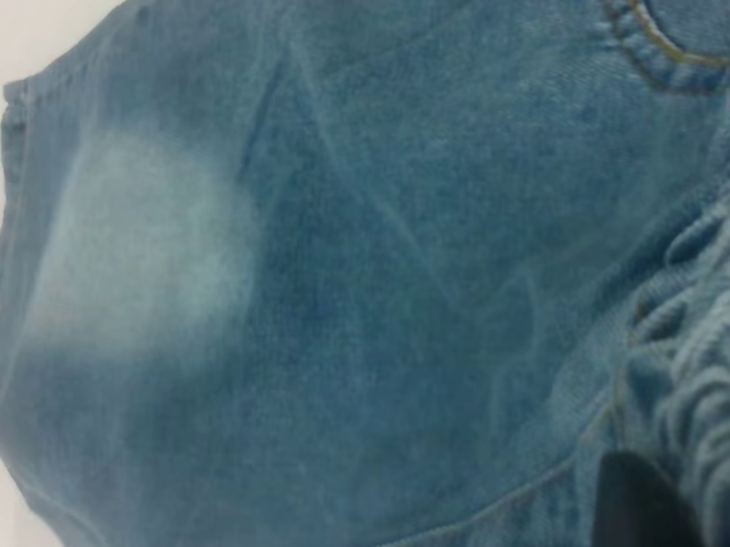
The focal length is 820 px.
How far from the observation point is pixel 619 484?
115 millimetres

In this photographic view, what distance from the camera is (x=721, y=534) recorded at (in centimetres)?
11.2

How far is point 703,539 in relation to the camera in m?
0.117

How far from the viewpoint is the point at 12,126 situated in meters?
0.448
